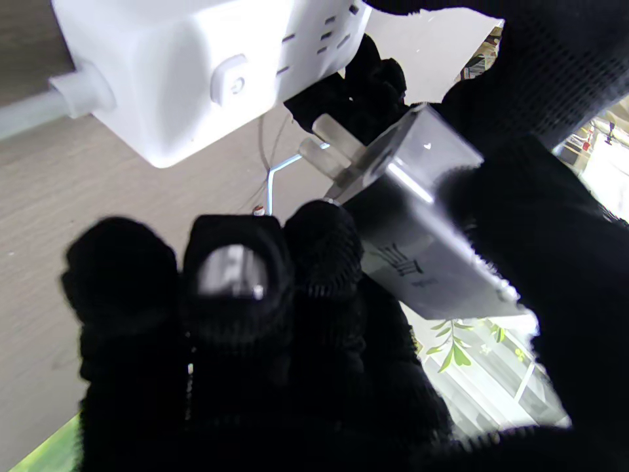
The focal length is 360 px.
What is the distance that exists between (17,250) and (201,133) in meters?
0.09

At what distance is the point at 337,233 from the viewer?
8.1 centimetres

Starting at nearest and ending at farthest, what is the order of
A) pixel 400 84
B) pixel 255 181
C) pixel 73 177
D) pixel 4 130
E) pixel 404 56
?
pixel 4 130, pixel 73 177, pixel 400 84, pixel 255 181, pixel 404 56

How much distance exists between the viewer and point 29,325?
17.8 centimetres

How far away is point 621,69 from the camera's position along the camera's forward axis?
4.86 inches

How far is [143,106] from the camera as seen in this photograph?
0.313ft

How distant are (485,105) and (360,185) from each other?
8.0 centimetres

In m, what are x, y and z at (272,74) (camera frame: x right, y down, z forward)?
(-0.015, -0.059, 0.129)

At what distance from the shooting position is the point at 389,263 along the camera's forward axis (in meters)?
0.11

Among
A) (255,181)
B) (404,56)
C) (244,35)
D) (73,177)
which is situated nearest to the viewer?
(244,35)

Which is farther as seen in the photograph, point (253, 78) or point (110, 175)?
point (110, 175)

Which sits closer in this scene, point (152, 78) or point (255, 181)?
point (152, 78)

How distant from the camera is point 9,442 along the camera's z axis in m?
0.27

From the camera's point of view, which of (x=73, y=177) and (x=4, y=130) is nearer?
(x=4, y=130)

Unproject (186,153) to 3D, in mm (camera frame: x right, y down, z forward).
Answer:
(-45, -29, 121)

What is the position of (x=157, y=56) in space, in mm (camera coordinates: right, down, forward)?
(-39, -45, 86)

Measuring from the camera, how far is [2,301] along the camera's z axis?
14.7 cm

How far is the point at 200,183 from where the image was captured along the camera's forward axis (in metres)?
0.22

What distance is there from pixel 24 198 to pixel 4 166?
18 mm

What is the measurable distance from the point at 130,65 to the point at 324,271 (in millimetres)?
70

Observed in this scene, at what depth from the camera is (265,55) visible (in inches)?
4.63

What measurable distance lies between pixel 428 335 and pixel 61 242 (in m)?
0.57

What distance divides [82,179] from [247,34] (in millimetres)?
87
